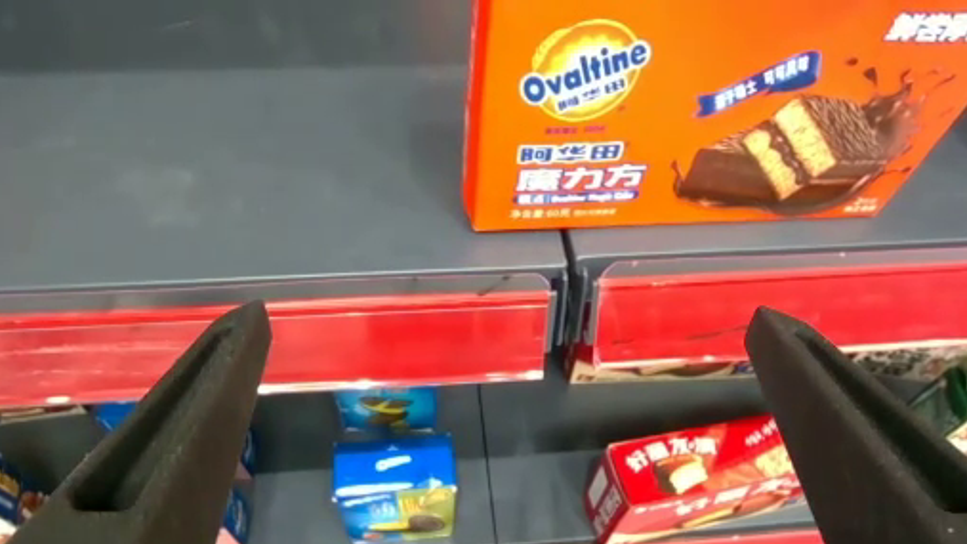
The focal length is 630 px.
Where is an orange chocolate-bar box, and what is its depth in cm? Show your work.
Position in the image: (721, 115)
Edge pixels: (468, 115), (958, 115)
Span in pixels = 958 − 468 = 490 px
Physical span ≈ 17.9 cm
Depth = focal length × physical span ÷ span in pixels = 630 × 17.9 ÷ 490 = 23.0 cm
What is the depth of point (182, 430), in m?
0.09
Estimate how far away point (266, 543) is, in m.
0.62
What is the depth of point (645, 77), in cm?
20.5
